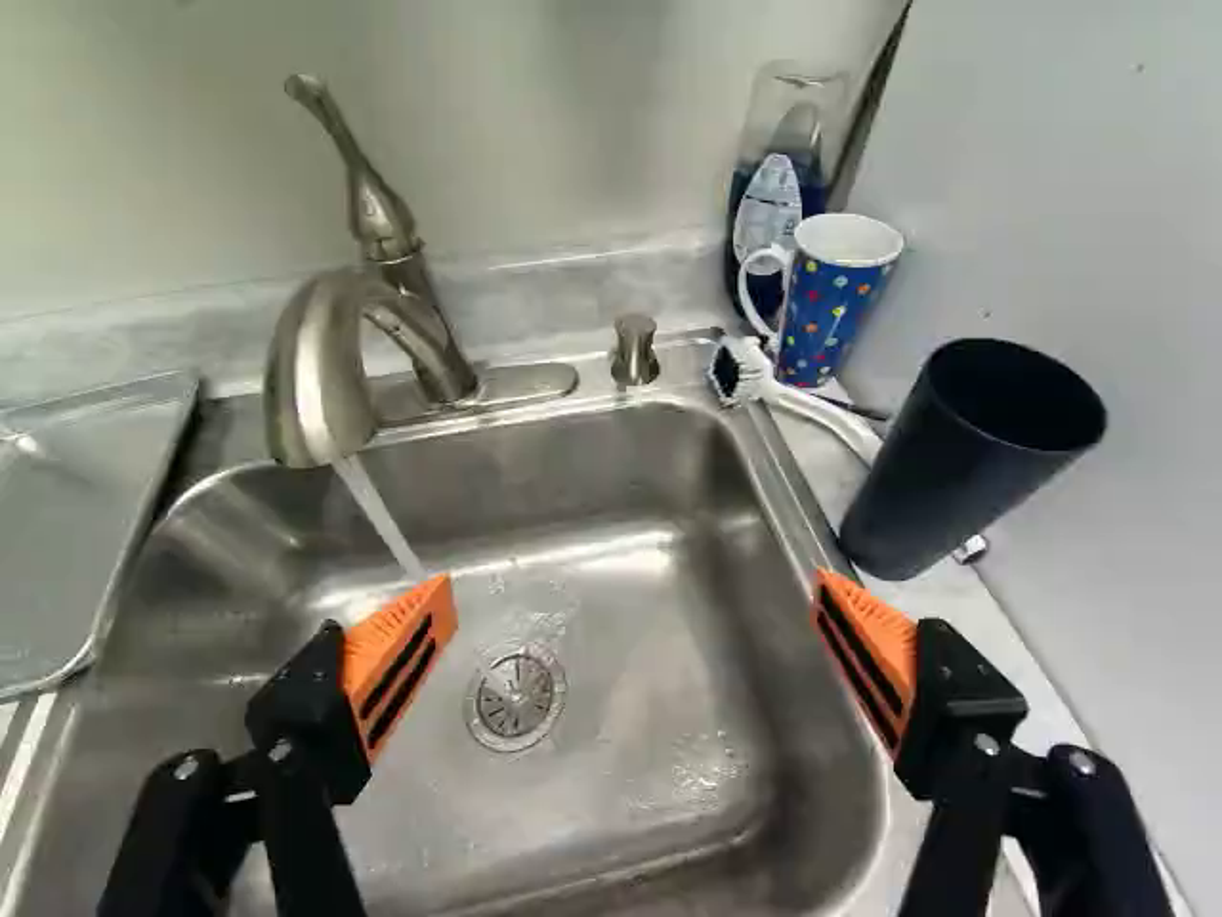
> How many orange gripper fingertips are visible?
Two fingertips
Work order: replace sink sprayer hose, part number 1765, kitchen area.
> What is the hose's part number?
The part number of the hose is 1765.
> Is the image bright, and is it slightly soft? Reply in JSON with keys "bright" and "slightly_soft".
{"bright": true, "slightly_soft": true}
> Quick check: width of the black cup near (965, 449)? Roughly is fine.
9 centimetres.
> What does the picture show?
A gripper with two orange fingertips is held over a stainless steel sink with running water, with a mug, a dark cup, a brush and a bottle of blue liquid beside it.
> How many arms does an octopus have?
Eight arms
